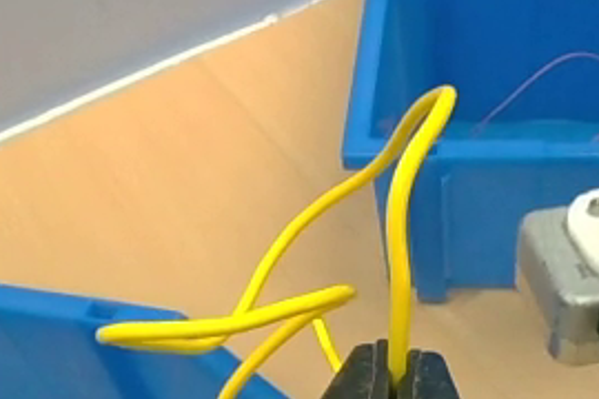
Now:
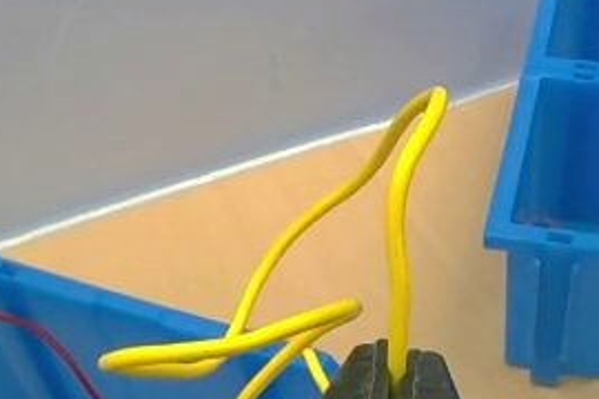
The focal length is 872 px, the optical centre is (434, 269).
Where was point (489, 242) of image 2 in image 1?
[349, 162]
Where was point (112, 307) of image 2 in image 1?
out of view
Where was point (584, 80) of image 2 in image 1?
out of view
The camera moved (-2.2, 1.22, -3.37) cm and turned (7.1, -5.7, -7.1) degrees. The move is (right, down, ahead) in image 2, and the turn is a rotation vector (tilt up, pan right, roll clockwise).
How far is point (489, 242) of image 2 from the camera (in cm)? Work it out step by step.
Same point in image 1: (349, 162)
Lens distortion: small
Corrected for the turn = (349, 162) rotated by (-7.1, 5.7, 7.1) degrees = (443, 266)
Shift in x = 443 - 489 = -46 px
Pixels from centre = 443 - 434 = 9 px
Depth = (focal length * move right - pixels from centre * move ahead) / shift = (872 * (-2.2) - 9 * (-3.37)) / (-46) = (-1918.4 - (-30.33)) / (-46) = -1888.07 / (-46) = 41.0 cm
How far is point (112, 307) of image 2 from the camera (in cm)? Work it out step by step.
Same point in image 1: out of view, so can't triangulate
Depth ≈ 38.7 cm
